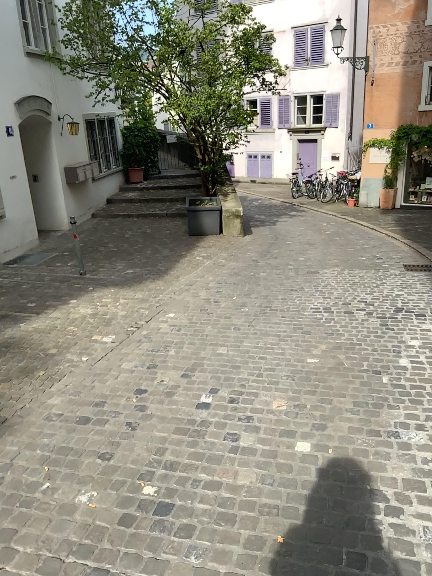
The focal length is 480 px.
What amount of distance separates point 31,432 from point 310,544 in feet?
5.77

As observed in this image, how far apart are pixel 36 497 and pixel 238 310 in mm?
2959

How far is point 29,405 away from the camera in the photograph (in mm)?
3170

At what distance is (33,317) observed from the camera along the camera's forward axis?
480cm

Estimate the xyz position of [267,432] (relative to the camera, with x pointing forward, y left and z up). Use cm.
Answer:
(276, -30, -87)

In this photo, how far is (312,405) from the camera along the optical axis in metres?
3.03

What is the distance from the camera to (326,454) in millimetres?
2529

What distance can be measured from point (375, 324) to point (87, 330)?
2671 millimetres

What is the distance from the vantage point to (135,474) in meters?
2.43

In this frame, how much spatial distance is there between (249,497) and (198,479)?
0.29 m

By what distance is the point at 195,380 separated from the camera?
3.44 meters

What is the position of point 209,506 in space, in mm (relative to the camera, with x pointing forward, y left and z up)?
(2195, 27, -1029)

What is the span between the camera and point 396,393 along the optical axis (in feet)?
10.2

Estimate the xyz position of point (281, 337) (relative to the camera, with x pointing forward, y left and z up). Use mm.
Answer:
(4176, -577, -487)

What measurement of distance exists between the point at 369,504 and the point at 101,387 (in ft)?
6.43

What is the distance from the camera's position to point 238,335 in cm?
427

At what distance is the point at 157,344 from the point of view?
4.14 m

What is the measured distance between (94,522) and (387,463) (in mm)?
1444
